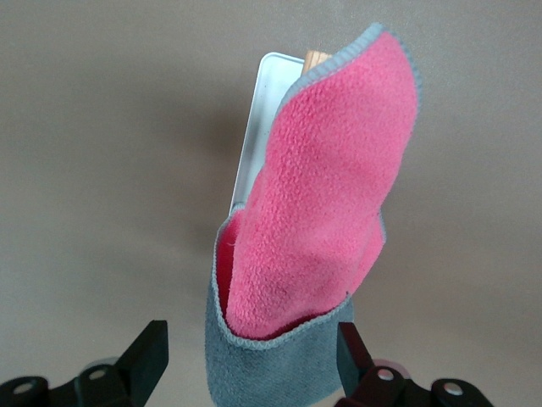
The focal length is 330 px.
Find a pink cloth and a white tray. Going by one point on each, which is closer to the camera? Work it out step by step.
Pink cloth: at (301, 246), depth: about 15.0 cm
White tray: at (279, 69), depth: about 24.1 cm
Compare the depths: 15.0 < 24.1
Closer to the camera: pink cloth
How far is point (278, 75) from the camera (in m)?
0.242
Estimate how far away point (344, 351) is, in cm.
13.2
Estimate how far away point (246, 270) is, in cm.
15.9
